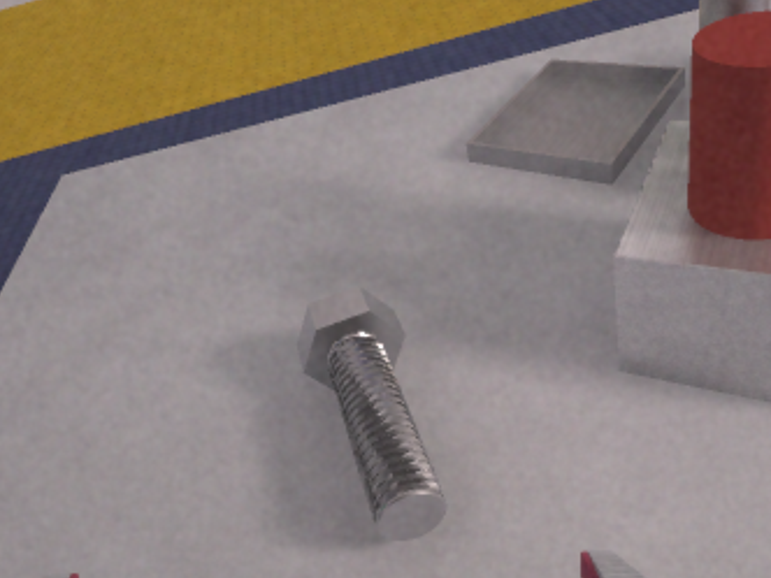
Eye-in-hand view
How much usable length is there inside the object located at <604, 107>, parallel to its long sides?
Roughly 8.7 cm
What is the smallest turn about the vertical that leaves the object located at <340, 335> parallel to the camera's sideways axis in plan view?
Roughly 74°
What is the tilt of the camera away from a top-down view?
Roughly 51°
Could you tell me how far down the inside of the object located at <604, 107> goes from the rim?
Roughly 0.8 cm
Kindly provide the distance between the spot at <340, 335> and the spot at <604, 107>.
Roughly 20.0 cm
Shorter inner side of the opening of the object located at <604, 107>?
Roughly 6.7 cm
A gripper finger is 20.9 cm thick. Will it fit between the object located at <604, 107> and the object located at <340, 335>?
No
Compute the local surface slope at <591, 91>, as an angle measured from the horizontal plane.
Roughly 0°
